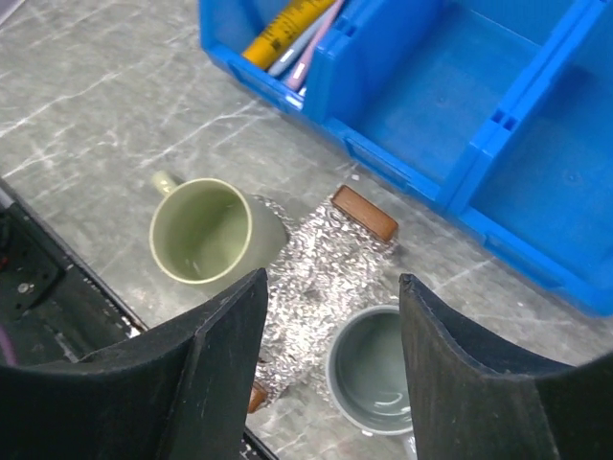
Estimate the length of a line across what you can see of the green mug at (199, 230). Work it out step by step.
True size ≈ 10.8 cm
Opposite edges: (156, 213), (273, 259)
Size in pixels = sqrt((273 - 156)^2 + (259 - 213)^2) = 126 px
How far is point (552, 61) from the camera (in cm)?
32.0
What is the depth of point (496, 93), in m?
0.435
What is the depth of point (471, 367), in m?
0.065
